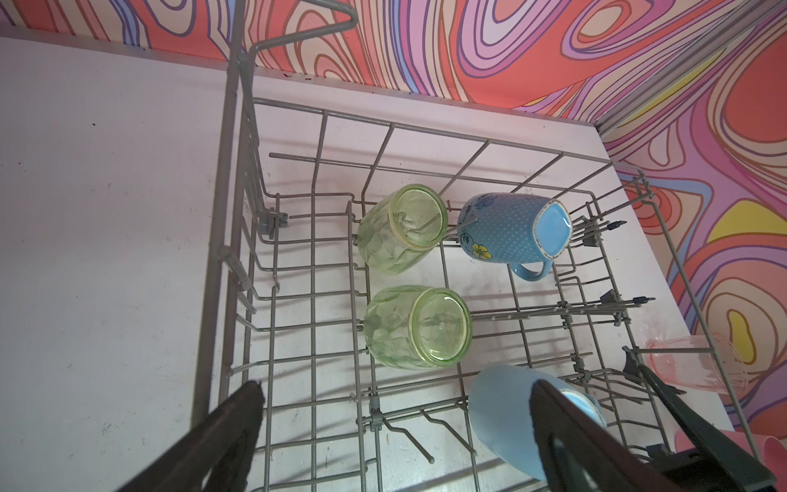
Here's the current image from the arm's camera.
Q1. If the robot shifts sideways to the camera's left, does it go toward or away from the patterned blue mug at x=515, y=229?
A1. away from

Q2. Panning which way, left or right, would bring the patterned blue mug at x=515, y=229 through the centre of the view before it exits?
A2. right

